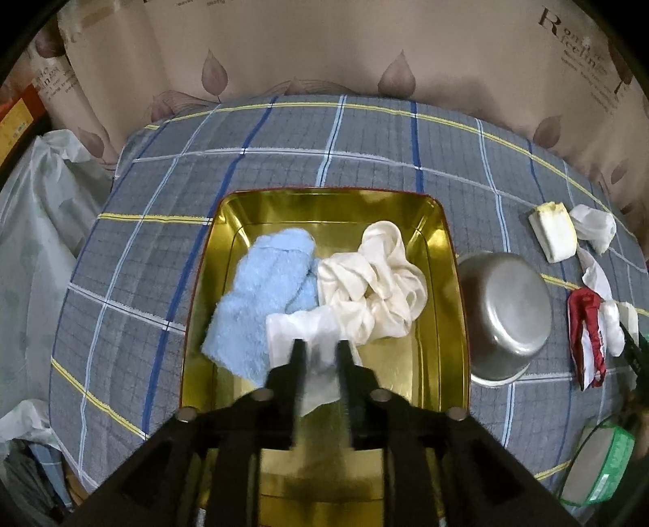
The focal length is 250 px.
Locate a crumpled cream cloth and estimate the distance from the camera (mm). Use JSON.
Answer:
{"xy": [381, 284], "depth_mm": 160}

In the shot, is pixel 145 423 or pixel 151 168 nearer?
pixel 145 423

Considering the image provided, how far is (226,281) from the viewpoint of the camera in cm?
19.1

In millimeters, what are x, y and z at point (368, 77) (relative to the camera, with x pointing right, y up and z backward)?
(67, 284, -260)

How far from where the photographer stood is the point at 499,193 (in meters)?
0.24

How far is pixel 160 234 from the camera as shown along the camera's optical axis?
230mm

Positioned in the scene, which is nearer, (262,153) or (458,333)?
(458,333)

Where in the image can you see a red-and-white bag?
(588, 333)

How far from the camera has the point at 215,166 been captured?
0.26 m

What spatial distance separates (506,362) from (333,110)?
354mm

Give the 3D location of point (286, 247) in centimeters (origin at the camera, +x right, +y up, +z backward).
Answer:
(-2.4, 2.3, -17.6)

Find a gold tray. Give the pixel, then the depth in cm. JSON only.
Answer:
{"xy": [450, 260], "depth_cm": 15.7}

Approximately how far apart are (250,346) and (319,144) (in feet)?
0.78

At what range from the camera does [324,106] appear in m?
0.29

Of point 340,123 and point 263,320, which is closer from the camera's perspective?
point 263,320

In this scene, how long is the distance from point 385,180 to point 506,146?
238mm

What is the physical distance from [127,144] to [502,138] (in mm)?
652

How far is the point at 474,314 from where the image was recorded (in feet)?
0.52

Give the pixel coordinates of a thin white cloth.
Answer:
(308, 328)

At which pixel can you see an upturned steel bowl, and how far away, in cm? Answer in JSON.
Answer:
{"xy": [503, 312], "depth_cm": 14.6}

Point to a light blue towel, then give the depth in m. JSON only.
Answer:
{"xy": [264, 292], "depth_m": 0.164}

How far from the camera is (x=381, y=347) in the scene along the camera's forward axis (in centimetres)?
18.0

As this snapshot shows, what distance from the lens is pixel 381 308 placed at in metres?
0.16
